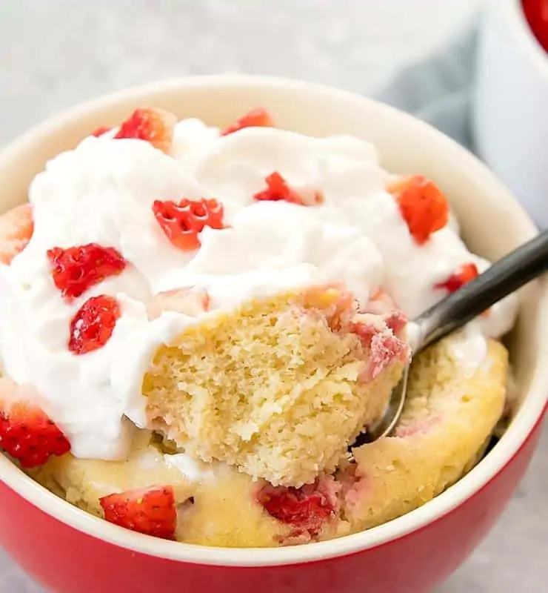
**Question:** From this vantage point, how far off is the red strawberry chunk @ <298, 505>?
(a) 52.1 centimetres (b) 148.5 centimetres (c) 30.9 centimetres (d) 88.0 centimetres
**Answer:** c

